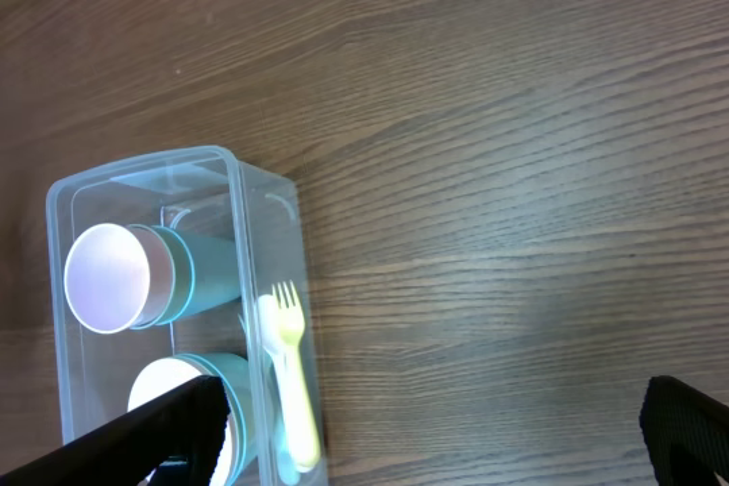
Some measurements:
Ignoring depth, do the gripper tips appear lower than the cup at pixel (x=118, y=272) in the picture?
Yes

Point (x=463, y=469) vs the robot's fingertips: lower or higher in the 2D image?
Lower

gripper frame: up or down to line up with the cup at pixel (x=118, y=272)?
Down

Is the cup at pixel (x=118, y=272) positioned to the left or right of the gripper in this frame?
Left

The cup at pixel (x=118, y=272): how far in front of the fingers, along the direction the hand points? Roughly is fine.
19 centimeters

